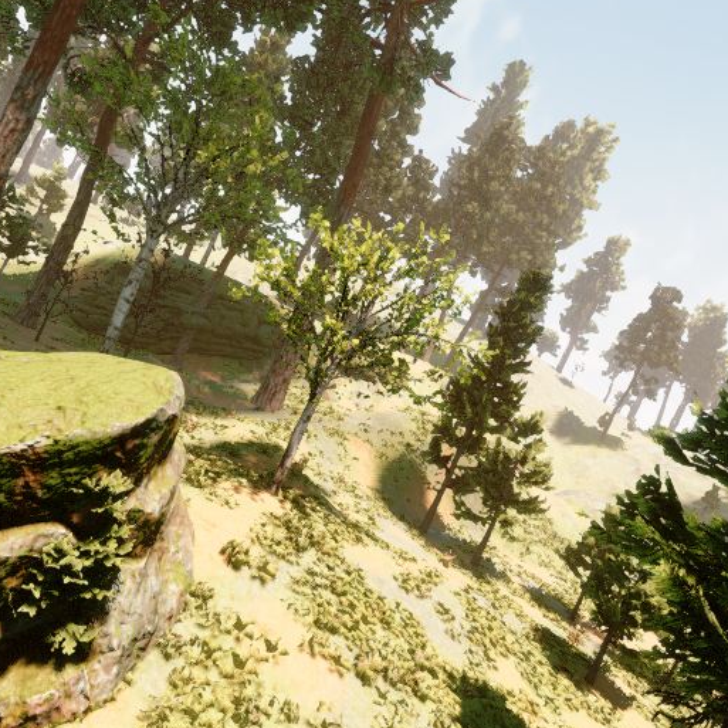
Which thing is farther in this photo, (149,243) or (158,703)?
(149,243)

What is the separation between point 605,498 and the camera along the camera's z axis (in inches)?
1704

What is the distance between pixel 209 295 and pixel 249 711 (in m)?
31.5

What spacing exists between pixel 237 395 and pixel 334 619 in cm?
2496

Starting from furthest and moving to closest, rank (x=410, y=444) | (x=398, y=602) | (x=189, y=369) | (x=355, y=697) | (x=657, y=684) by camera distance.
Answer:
(x=189, y=369), (x=410, y=444), (x=657, y=684), (x=398, y=602), (x=355, y=697)

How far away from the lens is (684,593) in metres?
5.85

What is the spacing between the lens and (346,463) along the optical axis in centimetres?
2794

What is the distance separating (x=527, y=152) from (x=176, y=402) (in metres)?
70.0

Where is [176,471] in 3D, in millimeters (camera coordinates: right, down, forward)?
(-4059, 2349, 9870)

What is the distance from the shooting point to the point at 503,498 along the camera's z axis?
24265 millimetres

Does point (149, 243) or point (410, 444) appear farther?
point (410, 444)

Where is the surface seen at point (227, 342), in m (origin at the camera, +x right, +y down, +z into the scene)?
(-11.13, -1.70, 37.36)

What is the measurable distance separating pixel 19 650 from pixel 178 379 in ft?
16.2

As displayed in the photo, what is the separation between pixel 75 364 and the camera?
8288 mm

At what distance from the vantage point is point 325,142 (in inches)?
1299

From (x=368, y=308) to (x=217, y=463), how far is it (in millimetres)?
7630

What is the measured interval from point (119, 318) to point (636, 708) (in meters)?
27.1

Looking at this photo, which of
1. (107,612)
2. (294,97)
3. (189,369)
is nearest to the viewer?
(107,612)

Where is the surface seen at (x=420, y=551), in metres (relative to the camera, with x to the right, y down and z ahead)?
(2.64, 8.69, 20.84)

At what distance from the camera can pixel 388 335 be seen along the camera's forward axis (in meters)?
14.5

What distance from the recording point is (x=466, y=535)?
96.0 feet

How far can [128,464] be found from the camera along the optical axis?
23.9 ft

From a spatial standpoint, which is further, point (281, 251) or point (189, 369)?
point (189, 369)
